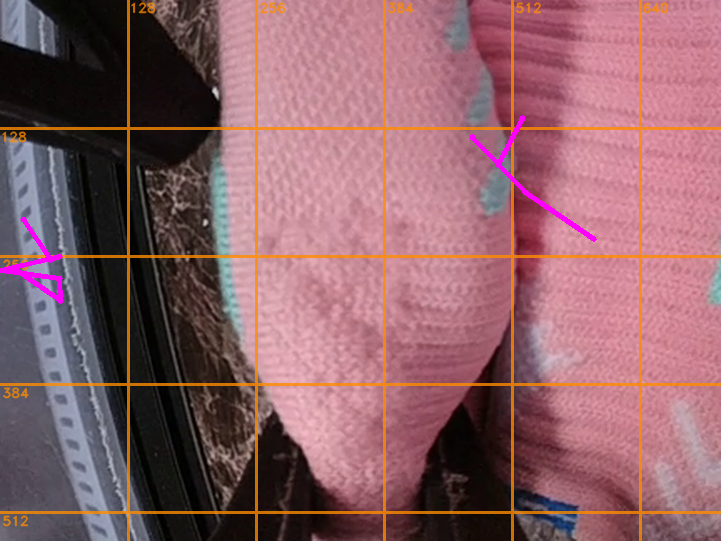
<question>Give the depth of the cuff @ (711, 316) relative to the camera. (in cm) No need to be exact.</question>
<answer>About 6 centimetres from the camera.</answer>
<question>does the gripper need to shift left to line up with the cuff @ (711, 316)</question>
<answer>Nope</answer>
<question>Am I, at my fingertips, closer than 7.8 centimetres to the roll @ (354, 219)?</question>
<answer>Yep</answer>
